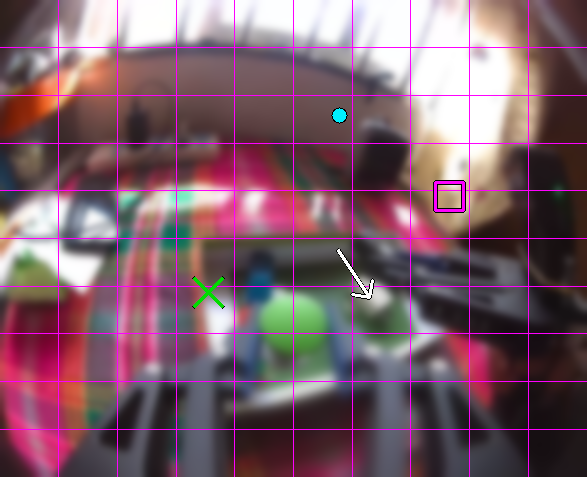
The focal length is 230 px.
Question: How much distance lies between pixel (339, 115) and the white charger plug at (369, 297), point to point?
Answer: Around 46.3 cm.

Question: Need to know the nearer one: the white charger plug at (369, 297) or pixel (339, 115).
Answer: The white charger plug at (369, 297).

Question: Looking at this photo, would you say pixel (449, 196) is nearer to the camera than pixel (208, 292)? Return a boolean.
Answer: False

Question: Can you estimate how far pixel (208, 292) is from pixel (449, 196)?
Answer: Around 64.4 cm.

